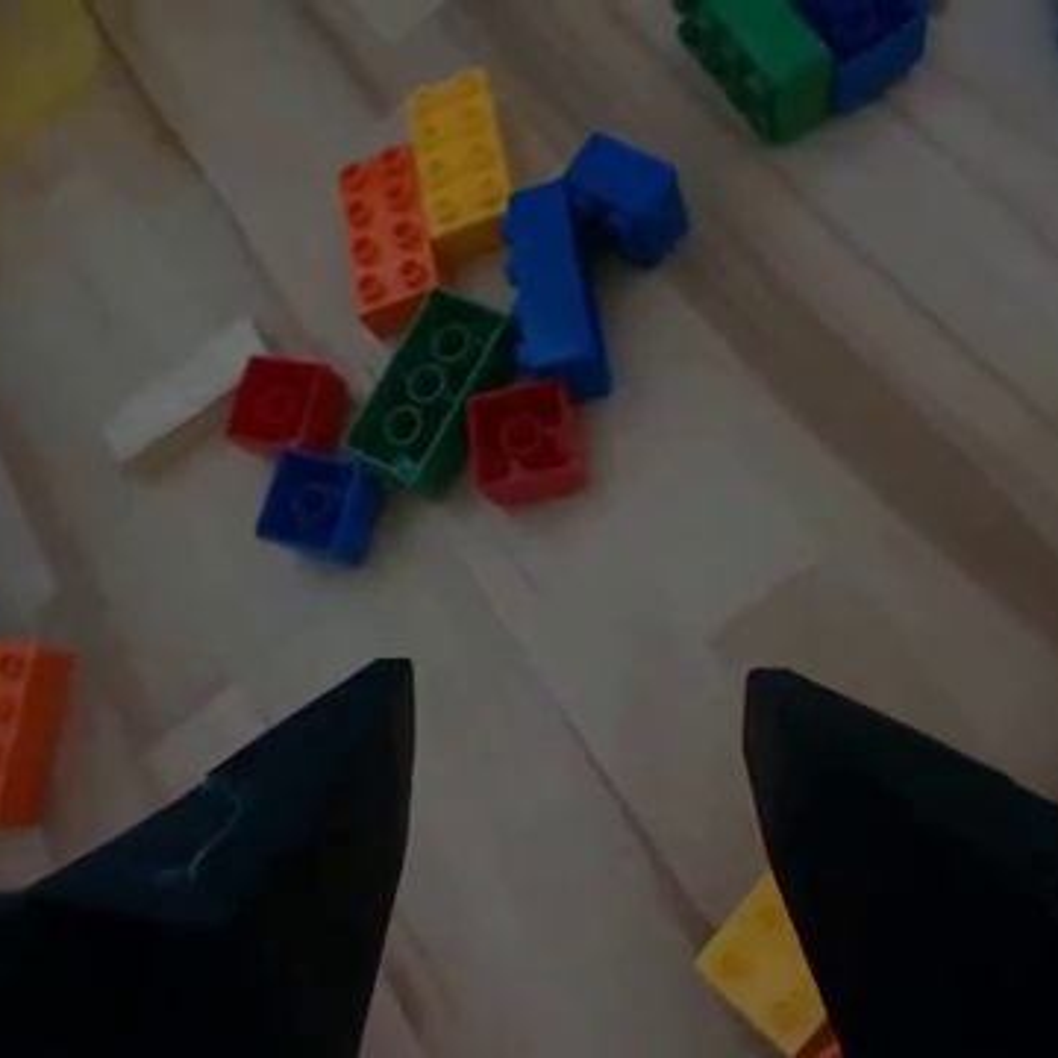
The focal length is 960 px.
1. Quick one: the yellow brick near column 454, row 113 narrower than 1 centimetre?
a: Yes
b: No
b
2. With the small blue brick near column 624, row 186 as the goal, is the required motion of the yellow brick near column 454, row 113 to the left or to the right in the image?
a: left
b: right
b
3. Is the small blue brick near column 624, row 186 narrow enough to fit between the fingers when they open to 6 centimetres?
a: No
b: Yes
b
